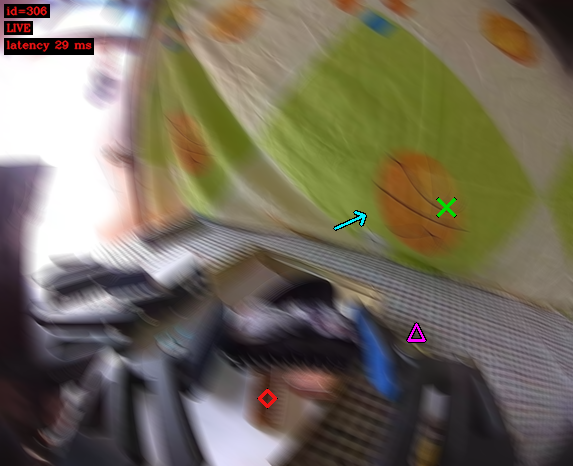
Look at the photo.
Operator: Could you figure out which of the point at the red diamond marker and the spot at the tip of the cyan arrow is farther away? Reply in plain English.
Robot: Looks like the spot at the tip of the cyan arrow.
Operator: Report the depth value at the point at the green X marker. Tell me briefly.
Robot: Estimated at 27.6 cm.
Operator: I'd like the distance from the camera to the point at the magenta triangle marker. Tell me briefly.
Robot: Approximately 23.6 cm.
